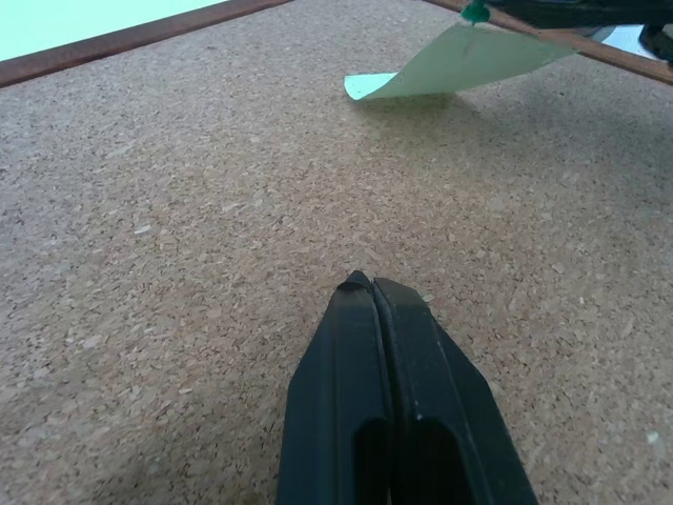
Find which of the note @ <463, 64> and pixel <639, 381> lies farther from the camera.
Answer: It's the note @ <463, 64>.
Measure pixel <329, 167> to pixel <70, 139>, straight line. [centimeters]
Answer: Around 9.2cm.
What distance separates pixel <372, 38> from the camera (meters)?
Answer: About 0.214m from the camera.
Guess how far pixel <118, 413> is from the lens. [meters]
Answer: Close to 0.084m.
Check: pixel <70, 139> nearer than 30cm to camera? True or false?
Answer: True
